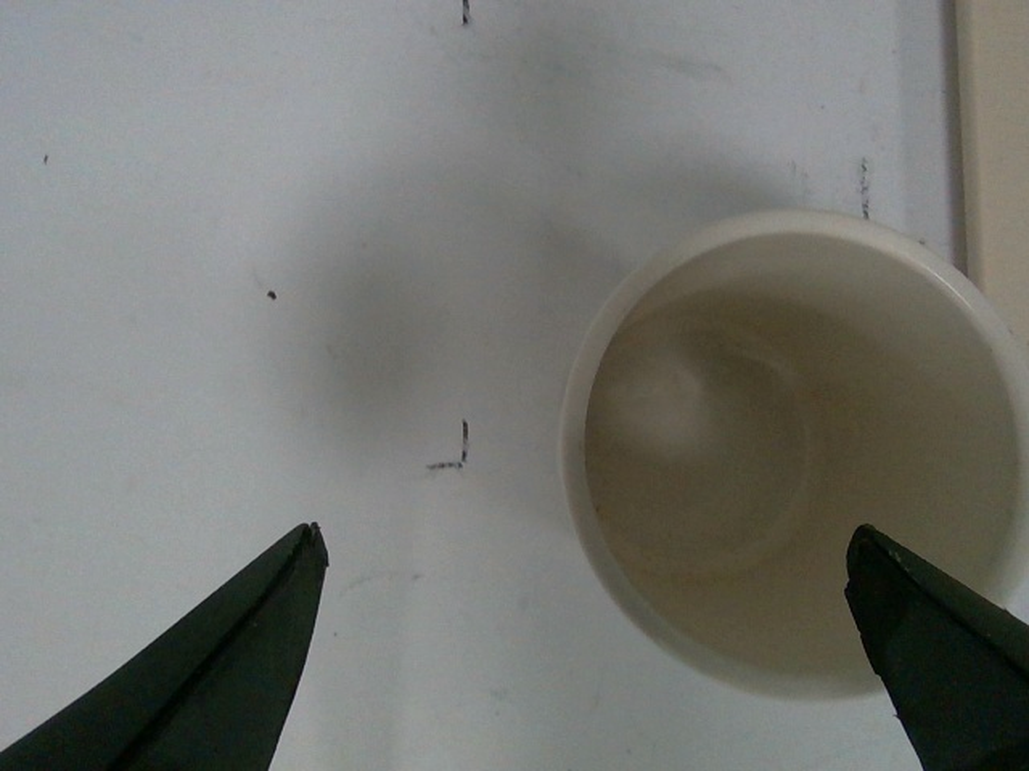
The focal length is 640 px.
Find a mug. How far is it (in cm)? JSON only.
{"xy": [796, 452], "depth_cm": 19.8}
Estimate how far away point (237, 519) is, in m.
0.195
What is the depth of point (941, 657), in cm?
8.1
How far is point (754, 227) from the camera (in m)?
0.120
